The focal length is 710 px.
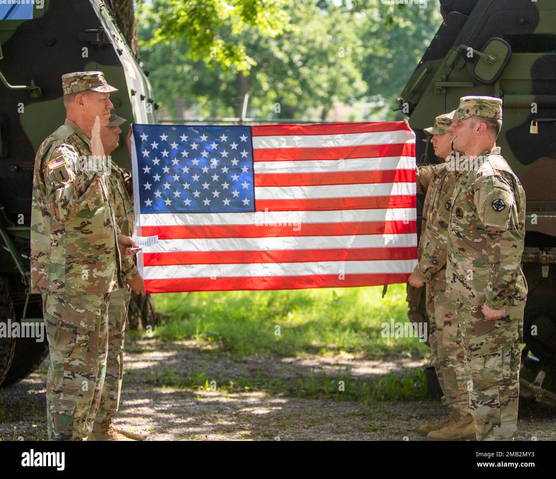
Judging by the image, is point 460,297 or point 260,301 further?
point 260,301

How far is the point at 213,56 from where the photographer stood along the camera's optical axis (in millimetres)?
8969

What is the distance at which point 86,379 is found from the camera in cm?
408

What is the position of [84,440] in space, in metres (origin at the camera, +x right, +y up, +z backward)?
(-1.15, -1.19, -4.20)

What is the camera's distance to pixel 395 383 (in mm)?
6324

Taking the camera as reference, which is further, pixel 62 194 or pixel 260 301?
pixel 260 301

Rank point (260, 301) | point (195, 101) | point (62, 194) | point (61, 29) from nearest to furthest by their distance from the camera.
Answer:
point (62, 194)
point (61, 29)
point (260, 301)
point (195, 101)

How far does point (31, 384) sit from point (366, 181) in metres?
3.54

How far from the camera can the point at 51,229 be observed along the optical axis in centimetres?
410

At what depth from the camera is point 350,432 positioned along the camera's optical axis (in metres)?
5.16

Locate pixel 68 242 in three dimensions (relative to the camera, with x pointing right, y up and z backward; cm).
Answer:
(-120, -2, -405)

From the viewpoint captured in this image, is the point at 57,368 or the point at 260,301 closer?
the point at 57,368

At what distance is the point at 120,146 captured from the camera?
5.22 metres

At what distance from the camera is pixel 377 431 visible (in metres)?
5.19

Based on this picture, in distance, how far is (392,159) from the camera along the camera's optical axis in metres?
5.23

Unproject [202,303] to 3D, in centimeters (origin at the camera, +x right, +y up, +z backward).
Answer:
(-104, -87, -969)

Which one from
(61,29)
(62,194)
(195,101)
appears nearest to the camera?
(62,194)

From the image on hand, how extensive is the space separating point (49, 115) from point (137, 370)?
2.86 m

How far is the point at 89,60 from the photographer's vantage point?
5070 mm

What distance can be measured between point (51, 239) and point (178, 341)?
4.13m

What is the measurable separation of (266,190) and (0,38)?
85.8 inches

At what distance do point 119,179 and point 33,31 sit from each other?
1.26 m

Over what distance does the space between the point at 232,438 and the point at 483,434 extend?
1.81 m
